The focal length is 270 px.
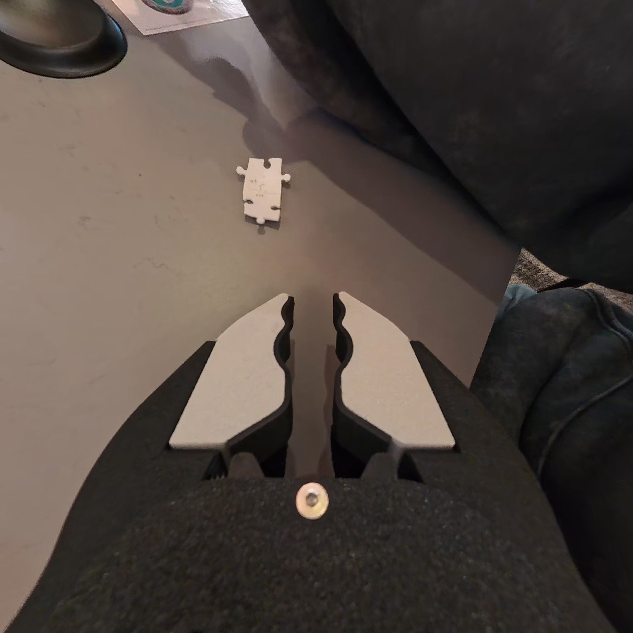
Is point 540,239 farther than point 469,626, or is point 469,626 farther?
point 540,239

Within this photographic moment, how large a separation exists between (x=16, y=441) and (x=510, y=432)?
354 mm

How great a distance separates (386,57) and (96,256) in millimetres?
216

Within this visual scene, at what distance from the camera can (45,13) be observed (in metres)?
0.192

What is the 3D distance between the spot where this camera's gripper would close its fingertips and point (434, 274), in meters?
0.126

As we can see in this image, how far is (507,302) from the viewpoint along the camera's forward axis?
350 millimetres

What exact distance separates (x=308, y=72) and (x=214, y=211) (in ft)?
0.410

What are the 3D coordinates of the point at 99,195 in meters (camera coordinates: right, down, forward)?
(-0.142, -0.080, 0.174)

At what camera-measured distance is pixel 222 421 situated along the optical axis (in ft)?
0.221

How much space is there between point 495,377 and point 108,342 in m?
0.338

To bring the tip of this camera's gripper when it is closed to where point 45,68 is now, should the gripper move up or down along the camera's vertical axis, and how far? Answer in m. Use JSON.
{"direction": "up", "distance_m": 0.167}

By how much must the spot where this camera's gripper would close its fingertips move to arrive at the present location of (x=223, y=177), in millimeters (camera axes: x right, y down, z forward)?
(-69, -95, 57)

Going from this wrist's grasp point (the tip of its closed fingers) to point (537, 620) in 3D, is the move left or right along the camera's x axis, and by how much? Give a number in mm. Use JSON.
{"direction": "right", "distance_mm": 32}

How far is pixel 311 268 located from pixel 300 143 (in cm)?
12.0

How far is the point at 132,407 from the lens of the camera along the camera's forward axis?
0.142 m

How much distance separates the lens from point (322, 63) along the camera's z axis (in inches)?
7.62

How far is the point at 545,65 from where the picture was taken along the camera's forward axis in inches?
5.41

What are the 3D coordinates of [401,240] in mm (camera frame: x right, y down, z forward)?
(71, -64, 221)

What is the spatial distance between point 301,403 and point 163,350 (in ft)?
0.287

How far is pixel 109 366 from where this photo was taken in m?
0.146

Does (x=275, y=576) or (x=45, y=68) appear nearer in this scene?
(x=275, y=576)

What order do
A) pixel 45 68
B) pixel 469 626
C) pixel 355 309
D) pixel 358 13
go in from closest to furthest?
pixel 469 626, pixel 355 309, pixel 358 13, pixel 45 68

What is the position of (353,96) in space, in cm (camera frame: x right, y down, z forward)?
(2.9, -17.4, 21.1)

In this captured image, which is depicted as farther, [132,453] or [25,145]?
[25,145]

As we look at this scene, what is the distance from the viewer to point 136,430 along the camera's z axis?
65 millimetres

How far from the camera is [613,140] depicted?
0.151m

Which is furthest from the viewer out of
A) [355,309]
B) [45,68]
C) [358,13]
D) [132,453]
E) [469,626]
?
[45,68]
